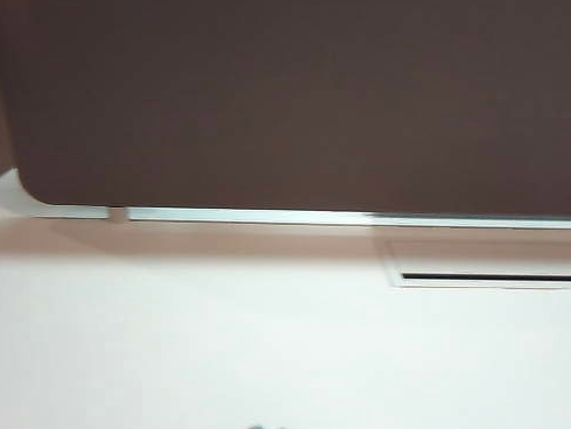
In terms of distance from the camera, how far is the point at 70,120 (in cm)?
60.2

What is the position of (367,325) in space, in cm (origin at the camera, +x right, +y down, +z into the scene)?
(7.1, 9.7, 45.2)

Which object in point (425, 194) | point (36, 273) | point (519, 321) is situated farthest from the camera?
point (425, 194)

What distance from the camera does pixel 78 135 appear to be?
2.000 ft

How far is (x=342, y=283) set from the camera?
20.47 inches

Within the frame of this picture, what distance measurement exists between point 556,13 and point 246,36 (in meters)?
0.318

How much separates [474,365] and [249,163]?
33.9 centimetres

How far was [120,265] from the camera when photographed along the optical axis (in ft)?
1.818

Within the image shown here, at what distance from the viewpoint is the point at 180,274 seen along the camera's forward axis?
536mm

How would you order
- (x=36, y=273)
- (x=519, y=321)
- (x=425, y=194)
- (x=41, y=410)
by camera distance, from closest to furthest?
(x=41, y=410)
(x=519, y=321)
(x=36, y=273)
(x=425, y=194)

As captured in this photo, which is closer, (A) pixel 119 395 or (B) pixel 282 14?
(A) pixel 119 395

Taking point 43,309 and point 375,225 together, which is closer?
point 43,309

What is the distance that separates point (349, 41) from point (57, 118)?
12.78 inches

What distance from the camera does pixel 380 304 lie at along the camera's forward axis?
484mm

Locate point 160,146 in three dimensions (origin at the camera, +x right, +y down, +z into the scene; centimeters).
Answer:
(-14.0, -7.6, 61.2)

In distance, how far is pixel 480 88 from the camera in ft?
1.886

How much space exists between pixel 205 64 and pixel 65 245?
9.80 inches

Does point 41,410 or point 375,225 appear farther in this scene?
point 375,225

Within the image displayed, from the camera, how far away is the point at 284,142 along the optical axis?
608mm

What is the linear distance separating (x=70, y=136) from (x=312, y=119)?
0.269 metres

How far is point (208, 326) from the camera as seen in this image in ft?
1.474

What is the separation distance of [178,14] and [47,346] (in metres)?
0.336

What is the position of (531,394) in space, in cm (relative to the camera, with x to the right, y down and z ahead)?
(17.8, 13.0, 36.8)
